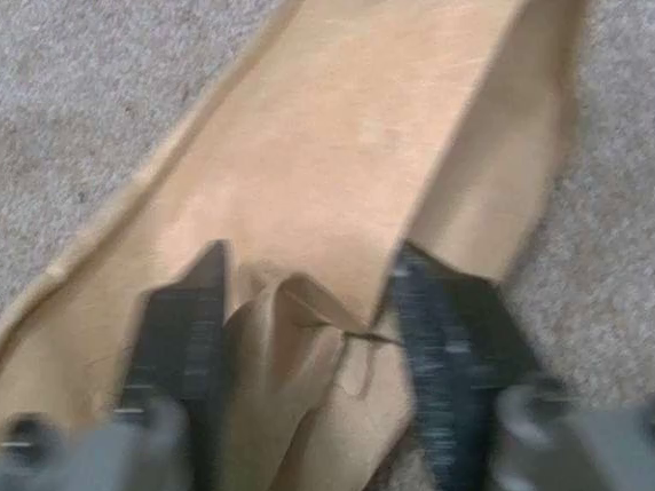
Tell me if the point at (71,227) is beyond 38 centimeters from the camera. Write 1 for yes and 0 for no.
0

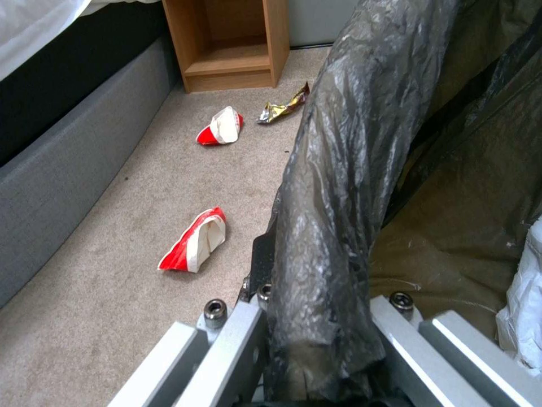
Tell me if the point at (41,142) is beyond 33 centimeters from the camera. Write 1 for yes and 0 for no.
1

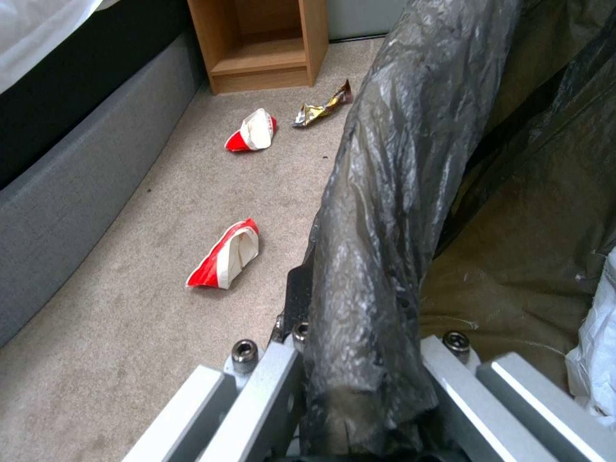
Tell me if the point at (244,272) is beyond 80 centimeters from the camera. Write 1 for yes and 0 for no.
0

